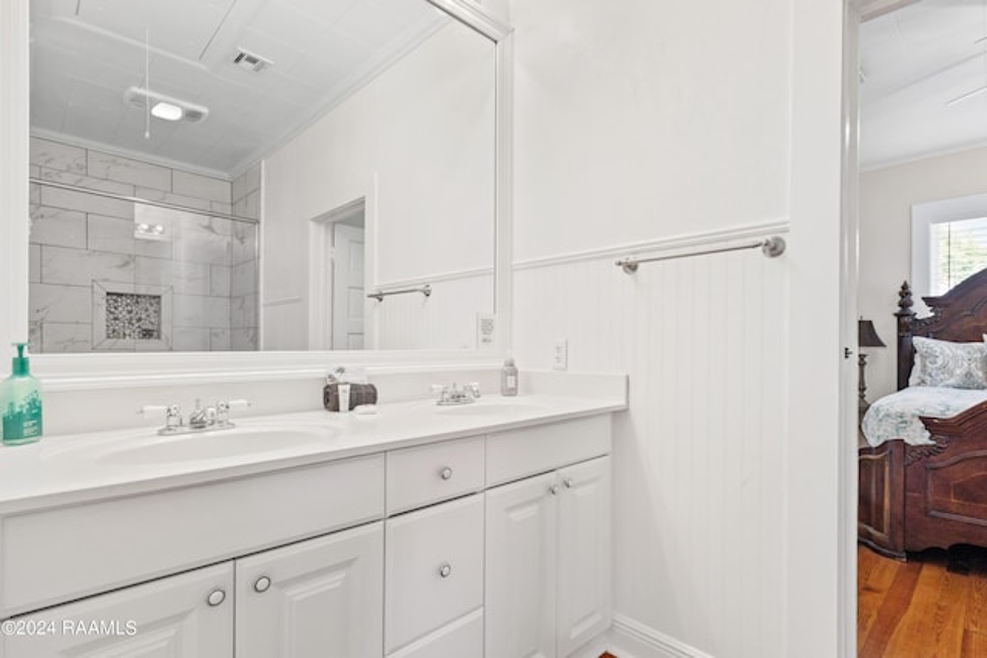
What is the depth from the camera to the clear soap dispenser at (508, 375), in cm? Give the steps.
Opposite edges: (509, 358), (509, 396)
True size across the view ≈ 15.6 cm
Size in the image = 396 - 358 = 38 px
Focal length ≈ 500 px
Distance = focal length · true size / size in the image = 500 · 15.6 / 38 = 205.3 cm
